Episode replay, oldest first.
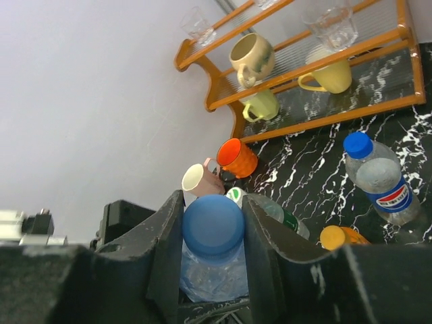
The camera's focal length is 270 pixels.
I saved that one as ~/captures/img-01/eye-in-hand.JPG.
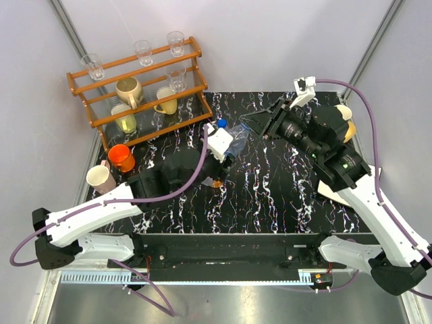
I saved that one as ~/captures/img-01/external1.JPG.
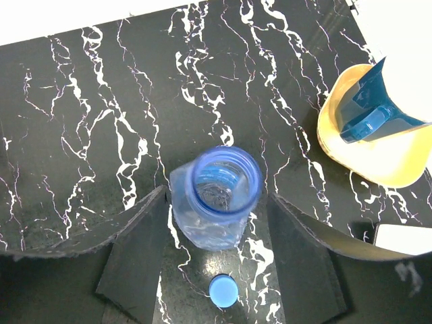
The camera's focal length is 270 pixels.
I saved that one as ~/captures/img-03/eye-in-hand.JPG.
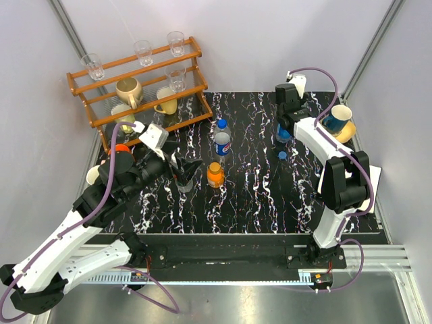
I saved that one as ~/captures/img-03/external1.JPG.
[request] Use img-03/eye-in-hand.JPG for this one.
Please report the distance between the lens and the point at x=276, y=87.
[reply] Approx. 36.2 centimetres.
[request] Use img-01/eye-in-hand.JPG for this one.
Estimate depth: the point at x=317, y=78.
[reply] Approx. 63.6 centimetres.
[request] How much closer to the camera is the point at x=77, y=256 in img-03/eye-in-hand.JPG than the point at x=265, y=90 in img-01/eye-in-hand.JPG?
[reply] 64.5 centimetres.
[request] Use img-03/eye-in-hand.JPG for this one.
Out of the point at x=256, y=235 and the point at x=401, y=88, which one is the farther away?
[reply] The point at x=256, y=235.
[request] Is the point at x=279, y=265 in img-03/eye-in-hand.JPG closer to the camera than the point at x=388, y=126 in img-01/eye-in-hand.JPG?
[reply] Yes.
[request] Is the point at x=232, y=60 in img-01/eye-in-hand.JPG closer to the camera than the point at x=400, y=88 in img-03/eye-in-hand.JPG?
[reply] No.
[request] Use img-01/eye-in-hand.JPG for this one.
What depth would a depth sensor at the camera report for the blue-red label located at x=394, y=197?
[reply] Approx. 37.2 centimetres.
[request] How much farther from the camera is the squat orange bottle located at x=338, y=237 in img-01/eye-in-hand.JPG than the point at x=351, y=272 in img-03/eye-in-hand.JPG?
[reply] 33.9 centimetres.
